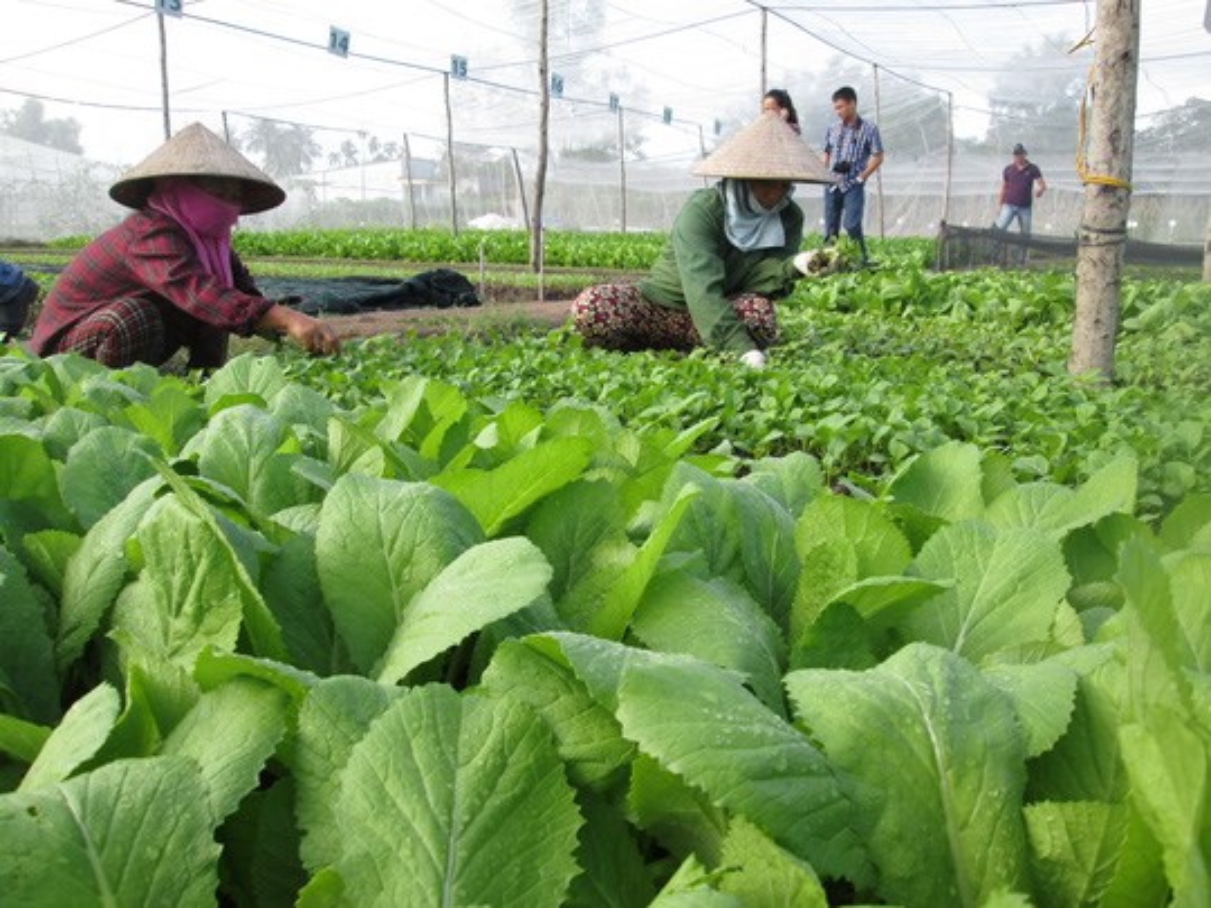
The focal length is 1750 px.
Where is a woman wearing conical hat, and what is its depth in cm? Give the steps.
Pixel: (173, 267)
Edges: (41, 355), (272, 180)
Size in the image = √((272 - 41)² + (355 - 180)²) = 290 px
Physical size ≈ 76.2 cm
Distance from the camera = focal length × physical size / size in the image = 1750 × 76.2 / 290 = 459.8 cm
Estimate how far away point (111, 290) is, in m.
4.662
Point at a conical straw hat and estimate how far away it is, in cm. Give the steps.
Pixel: (198, 164)
Edges: (126, 171), (283, 191)
Size in the image = √((283 - 126)² + (191 - 171)²) = 158 px
Physical size ≈ 41.3 cm
Distance from the camera = focal length × physical size / size in the image = 1750 × 41.3 / 158 = 457.4 cm
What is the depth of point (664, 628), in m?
2.417
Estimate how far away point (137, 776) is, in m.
2.300
